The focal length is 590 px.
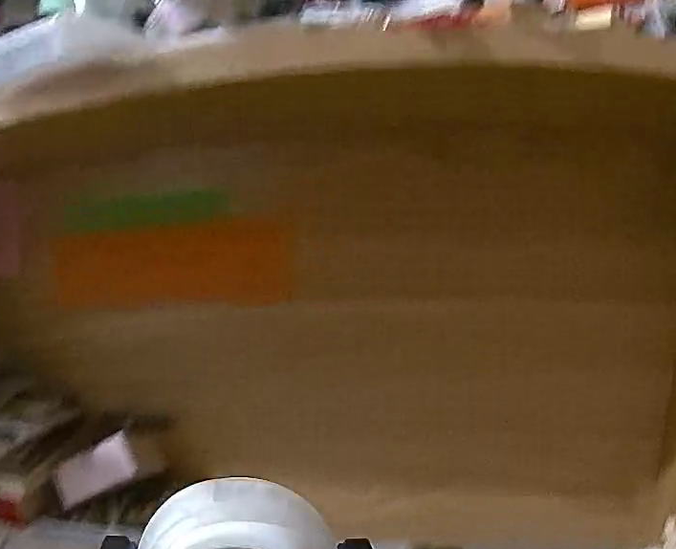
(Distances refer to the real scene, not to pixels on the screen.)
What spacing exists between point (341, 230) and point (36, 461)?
0.29 meters

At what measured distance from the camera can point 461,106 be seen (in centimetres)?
32.7

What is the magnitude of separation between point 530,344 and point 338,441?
17.1 cm

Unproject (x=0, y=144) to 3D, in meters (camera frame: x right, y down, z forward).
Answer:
(-0.185, -0.083, 0.293)

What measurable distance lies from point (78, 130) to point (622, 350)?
1.334 feet

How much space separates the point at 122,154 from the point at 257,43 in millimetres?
265

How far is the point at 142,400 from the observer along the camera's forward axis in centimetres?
47.3

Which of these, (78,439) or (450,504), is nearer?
(78,439)

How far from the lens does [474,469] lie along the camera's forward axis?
1.483 ft

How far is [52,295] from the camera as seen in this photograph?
46.8 centimetres

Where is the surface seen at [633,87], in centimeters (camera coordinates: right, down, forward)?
(13.6, -9.1, 23.8)

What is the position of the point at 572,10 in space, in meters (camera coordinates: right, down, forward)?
(0.102, -0.117, 0.222)

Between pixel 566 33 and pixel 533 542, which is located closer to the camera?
pixel 566 33

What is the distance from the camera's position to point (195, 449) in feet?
1.55

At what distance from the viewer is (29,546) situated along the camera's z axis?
0.32 m

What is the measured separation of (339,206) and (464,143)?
0.10 meters

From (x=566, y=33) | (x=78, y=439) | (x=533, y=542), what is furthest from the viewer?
(x=533, y=542)

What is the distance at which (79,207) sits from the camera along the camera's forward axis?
0.46m

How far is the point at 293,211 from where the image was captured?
44.1 centimetres

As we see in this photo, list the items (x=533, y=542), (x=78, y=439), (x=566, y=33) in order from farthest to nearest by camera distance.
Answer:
(x=533, y=542) → (x=78, y=439) → (x=566, y=33)

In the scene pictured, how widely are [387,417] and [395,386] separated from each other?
0.03 m

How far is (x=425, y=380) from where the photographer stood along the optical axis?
0.45 m

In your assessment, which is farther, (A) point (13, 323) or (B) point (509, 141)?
(A) point (13, 323)
